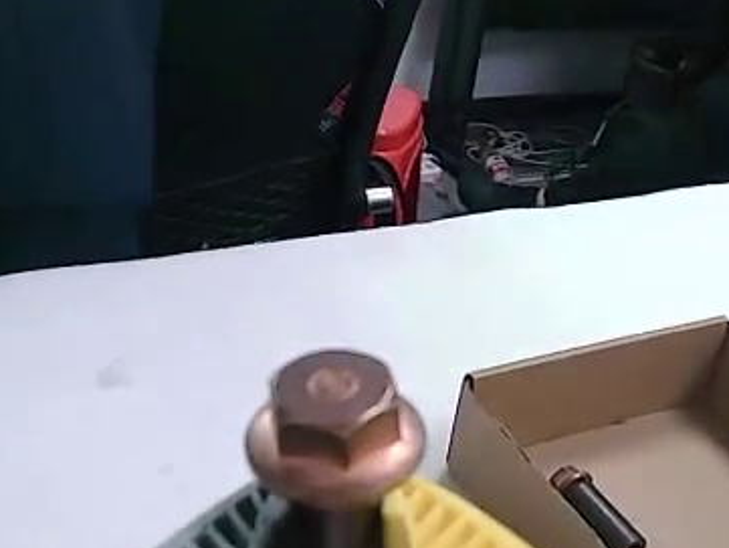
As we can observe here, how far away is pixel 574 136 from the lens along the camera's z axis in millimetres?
2471

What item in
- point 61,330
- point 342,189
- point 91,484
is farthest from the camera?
point 342,189

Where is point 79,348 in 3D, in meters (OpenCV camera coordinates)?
(-0.165, 0.044, 0.533)

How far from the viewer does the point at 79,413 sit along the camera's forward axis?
48.4cm

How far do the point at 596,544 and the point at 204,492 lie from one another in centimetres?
18.4

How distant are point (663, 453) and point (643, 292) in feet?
0.55

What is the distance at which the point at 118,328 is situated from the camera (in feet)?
1.81

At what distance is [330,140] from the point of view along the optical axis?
0.97 meters

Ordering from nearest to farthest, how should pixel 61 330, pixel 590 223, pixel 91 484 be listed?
pixel 91 484 < pixel 61 330 < pixel 590 223

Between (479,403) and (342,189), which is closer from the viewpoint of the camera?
(479,403)

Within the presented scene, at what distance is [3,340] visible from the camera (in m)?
0.54

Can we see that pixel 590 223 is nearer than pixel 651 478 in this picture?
No

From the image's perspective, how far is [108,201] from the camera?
688 mm

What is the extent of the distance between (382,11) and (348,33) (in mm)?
40

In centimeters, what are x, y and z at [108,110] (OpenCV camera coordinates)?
(-18.1, -11.5, 65.5)

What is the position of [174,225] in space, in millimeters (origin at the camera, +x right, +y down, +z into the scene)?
(-186, -47, 901)

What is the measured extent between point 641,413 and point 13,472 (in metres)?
0.34

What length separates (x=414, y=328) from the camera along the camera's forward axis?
568 millimetres

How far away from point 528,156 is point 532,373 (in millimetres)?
1941

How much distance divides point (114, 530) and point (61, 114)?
334 millimetres

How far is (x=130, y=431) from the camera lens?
47.2 cm

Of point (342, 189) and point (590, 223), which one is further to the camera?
point (342, 189)

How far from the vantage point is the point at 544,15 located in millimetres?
2437
